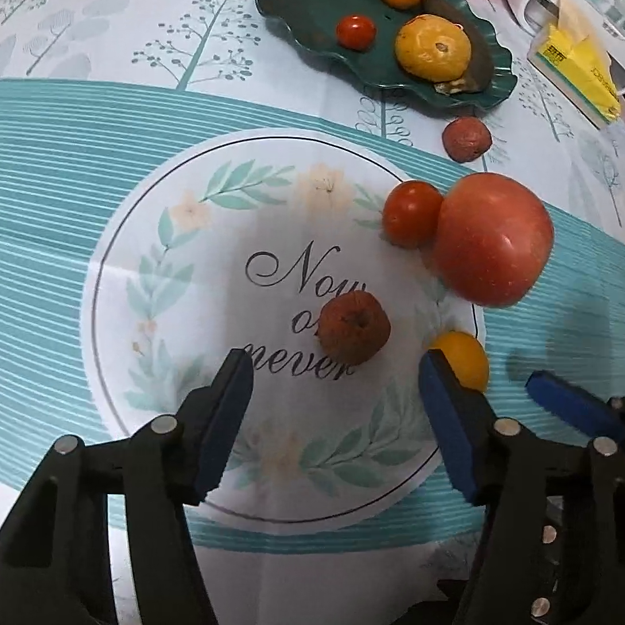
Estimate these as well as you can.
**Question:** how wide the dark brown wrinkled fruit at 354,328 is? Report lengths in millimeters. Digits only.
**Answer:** 29

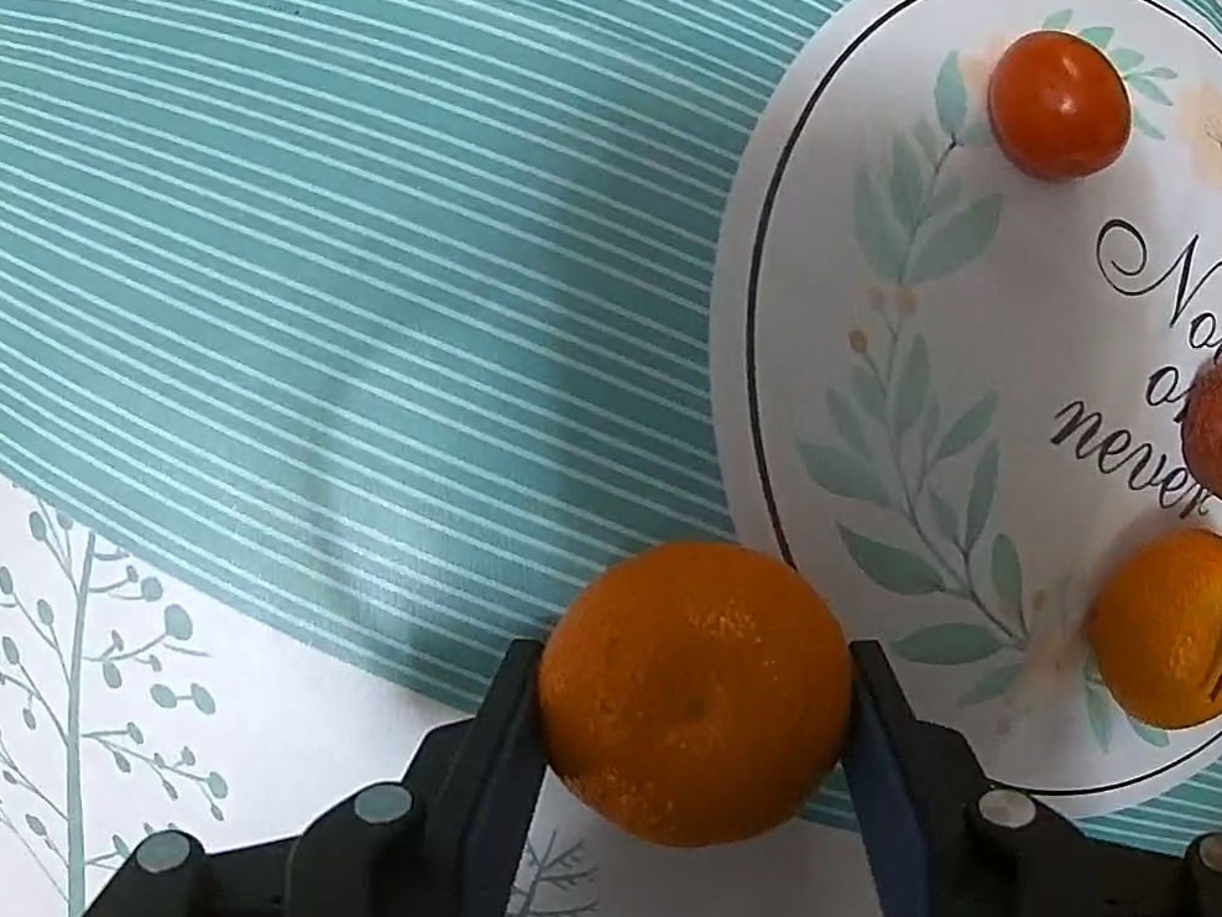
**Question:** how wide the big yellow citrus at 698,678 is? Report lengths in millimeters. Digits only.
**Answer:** 43

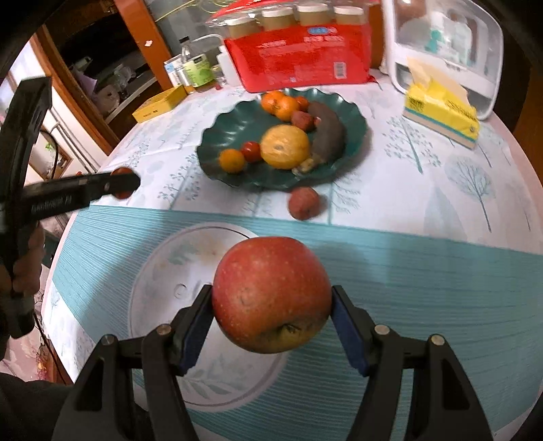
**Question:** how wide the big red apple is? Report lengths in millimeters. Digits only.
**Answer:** 61

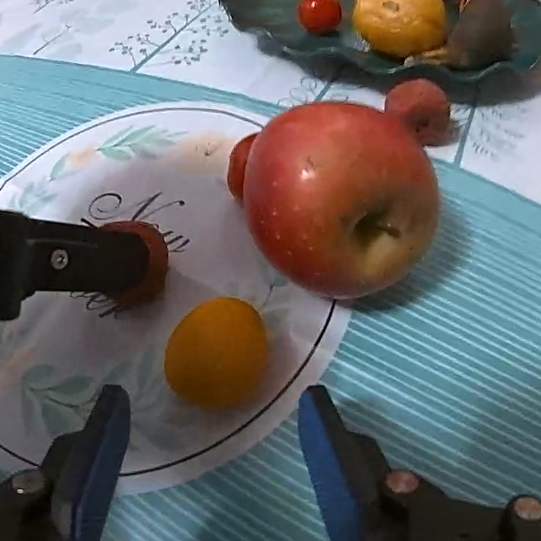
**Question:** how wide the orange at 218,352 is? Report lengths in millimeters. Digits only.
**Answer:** 31

